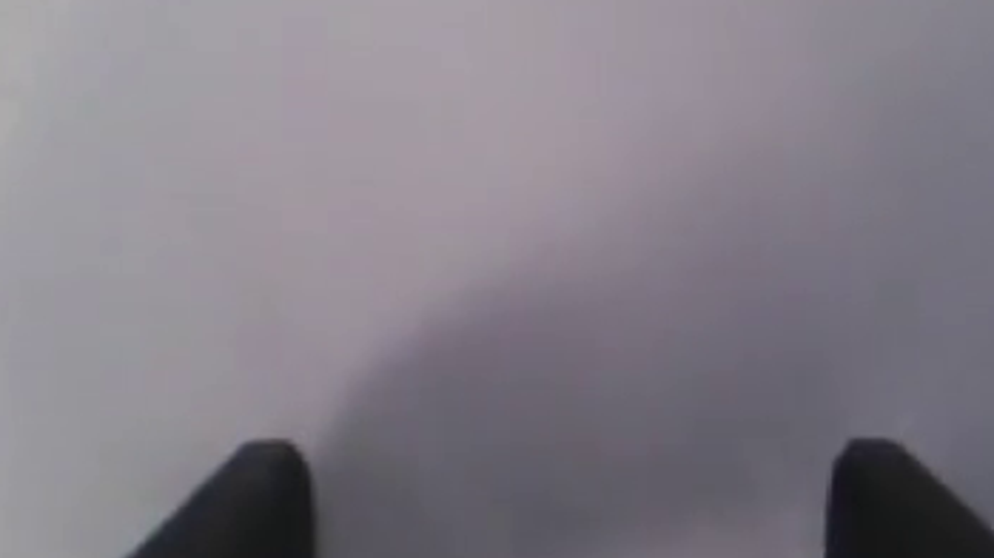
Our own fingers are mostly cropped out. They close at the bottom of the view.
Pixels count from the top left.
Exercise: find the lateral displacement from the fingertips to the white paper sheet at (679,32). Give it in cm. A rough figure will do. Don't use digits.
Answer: right by one centimetre
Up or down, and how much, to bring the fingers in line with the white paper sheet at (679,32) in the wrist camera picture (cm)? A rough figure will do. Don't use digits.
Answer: up by four centimetres
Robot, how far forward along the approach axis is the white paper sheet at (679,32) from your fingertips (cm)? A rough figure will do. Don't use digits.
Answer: two centimetres
